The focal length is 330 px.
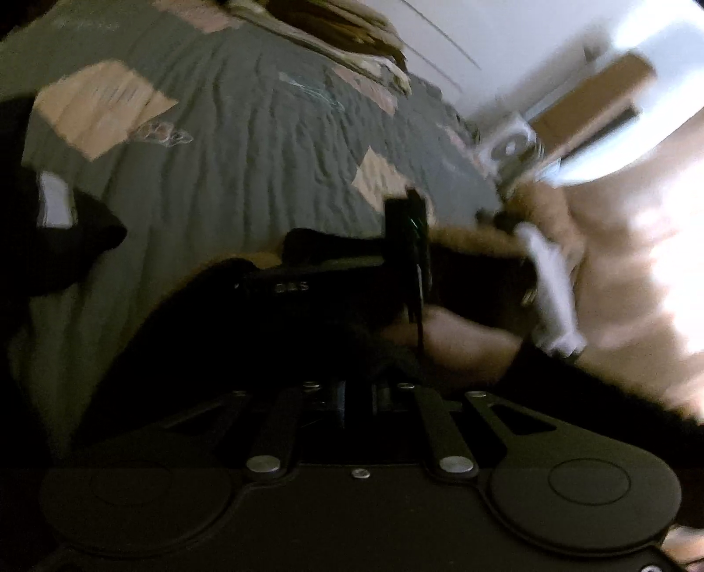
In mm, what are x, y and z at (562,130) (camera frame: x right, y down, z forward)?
(1158, -913, 1450)

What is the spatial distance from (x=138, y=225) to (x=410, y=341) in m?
0.26

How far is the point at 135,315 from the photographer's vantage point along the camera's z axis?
214 millimetres

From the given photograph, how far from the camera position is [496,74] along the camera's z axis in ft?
4.52

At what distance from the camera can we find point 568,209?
144.2cm

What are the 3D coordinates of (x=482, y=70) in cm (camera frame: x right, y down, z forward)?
(64.4, -115.0, 135.0)

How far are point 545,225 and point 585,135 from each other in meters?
0.74

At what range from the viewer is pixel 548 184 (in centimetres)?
138.3

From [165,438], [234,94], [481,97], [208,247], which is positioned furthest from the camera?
[481,97]

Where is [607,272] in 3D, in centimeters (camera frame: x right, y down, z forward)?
(121.0, -8.8, 126.6)

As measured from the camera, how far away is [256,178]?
0.38 m

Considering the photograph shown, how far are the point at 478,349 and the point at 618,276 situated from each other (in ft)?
4.96

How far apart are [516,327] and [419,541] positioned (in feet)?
1.42

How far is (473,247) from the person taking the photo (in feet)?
1.29

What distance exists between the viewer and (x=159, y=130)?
312 millimetres

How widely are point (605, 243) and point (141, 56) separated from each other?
1860 mm

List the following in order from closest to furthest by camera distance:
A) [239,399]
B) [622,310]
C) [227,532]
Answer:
1. [227,532]
2. [239,399]
3. [622,310]

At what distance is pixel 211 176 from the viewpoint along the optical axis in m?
0.34

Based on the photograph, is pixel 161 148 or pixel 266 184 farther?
pixel 266 184

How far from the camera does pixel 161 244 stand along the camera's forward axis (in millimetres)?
258

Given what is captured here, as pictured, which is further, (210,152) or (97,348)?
(210,152)

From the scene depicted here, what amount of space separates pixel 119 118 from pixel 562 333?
0.87 metres

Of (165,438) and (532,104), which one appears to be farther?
(532,104)
